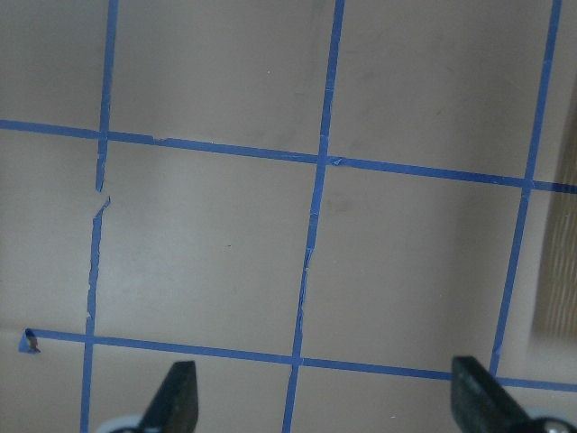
Would the spot at column 291, row 286 be more than 740 millimeters from the camera in this shot? Answer in JSON.
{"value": false}
Measure the straight-line distance from the spot at column 77, row 166 to the spot at column 291, row 286. Report lengths in millimetres. Answer in JSON.
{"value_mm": 276}
Checking: how far is the spot at column 187, row 24 from my camera right now, in millimetres? Answer in JSON.
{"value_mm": 449}
Let me know the depth of the spot at column 355, row 279. Report lengths in millimetres. Answer in JSON.
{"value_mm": 486}
What's the depth to the spot at column 349, row 152, in millimetres? Answer in JSON.
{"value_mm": 469}
